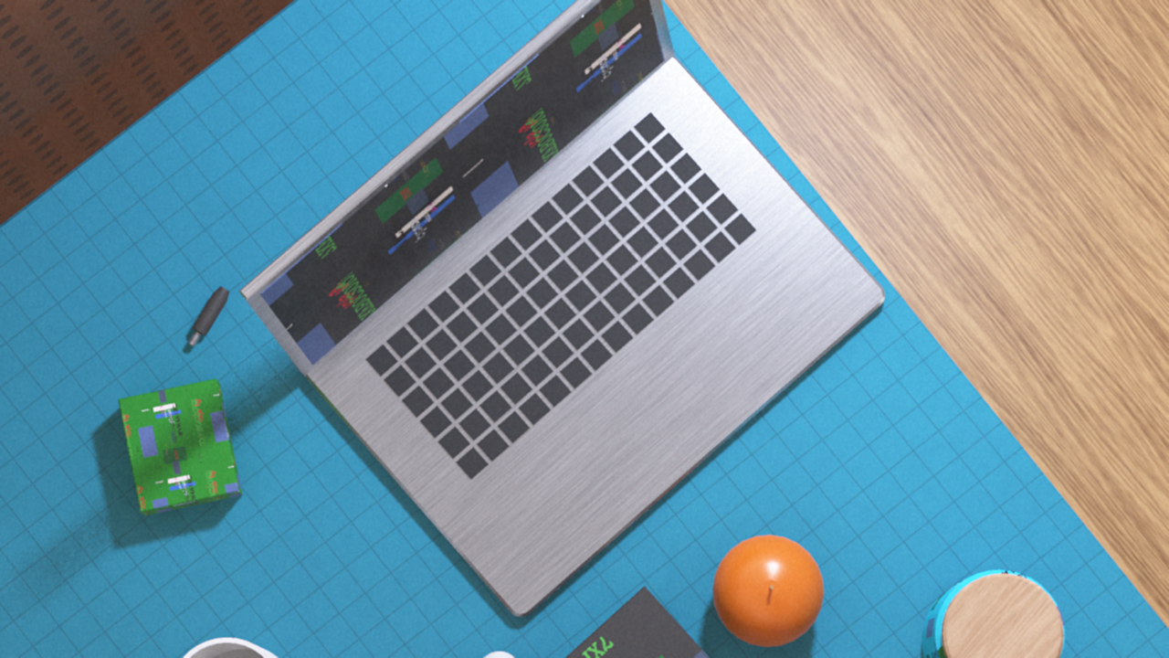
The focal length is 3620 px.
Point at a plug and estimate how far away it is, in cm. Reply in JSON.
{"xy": [209, 314], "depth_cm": 250.5}
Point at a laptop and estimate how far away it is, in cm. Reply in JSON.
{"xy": [563, 298], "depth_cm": 250.7}
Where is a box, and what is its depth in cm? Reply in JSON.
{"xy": [180, 447], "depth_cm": 247.3}
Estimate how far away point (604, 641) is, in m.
2.407
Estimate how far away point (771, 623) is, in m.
2.427
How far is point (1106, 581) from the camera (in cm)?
249.4
